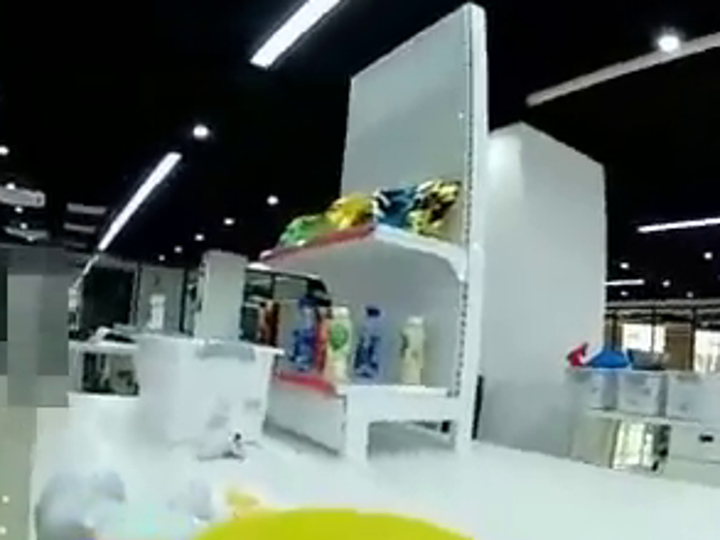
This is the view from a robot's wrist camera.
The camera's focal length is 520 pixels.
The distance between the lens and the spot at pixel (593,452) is 8 ft.
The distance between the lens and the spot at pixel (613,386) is 8 ft.
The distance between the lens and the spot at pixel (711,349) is 16 ft.
